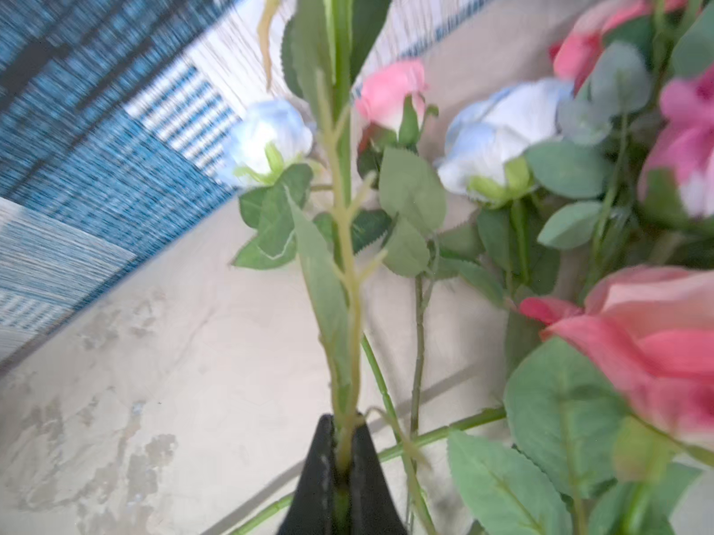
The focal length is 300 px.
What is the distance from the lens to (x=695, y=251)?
0.124 m

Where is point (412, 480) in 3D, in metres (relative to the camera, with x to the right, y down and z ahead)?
(0.031, 0.115, 0.176)

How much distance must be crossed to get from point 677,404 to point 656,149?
9.0 centimetres

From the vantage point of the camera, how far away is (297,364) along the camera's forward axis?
22.7cm

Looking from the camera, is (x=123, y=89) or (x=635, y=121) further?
(x=123, y=89)

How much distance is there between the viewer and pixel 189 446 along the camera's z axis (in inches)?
9.45

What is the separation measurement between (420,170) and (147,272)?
31.3cm

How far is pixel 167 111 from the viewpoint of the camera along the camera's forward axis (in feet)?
0.825

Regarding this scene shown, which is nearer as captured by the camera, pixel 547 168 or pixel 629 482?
pixel 629 482

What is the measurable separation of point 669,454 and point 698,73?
0.132 meters

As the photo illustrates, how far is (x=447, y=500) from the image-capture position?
0.170 m

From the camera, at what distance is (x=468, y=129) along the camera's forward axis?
6.84 inches

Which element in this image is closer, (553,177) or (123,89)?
(553,177)

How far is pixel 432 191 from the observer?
202 millimetres

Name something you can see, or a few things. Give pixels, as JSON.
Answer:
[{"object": "pale green stem", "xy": [349, 286]}]

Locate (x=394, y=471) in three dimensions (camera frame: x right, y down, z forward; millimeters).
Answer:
(22, 114, 184)

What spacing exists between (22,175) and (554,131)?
404 mm

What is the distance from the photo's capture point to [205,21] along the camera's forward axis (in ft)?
0.707
